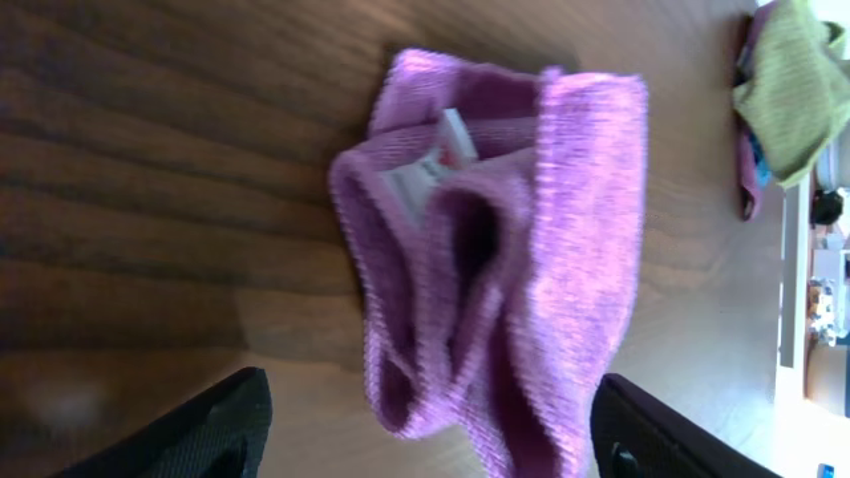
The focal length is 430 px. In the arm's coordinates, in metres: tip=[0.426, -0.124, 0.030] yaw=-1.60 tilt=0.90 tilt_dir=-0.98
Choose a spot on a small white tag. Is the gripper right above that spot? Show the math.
Small white tag: pixel (415, 178)
Spot straight below the gripper: (324, 357)
Gap right in the image ≈ 0.013 m
Gap up in the image ≈ 0.050 m
Image right, in the arm's axes = (cos(yaw), sin(yaw)) = (cos(-1.60), sin(-1.60)) = (-0.029, -1.000)
Image up, in the arm's axes = (-sin(yaw), cos(yaw)) = (1.000, -0.029)
Move = gap right × image right + gap up × image up = 0.013 × (-0.029, -1.000) + 0.050 × (1.000, -0.029) = (0.050, -0.014) m
Target = tip + move = (0.426, -0.124) + (0.050, -0.014) = (0.476, -0.138) m
Length of the move = √(0.050² + (-0.014)²) = 0.052 m
Lined up (within 0.02 m)? 0.052 ≥ 0.02, so no
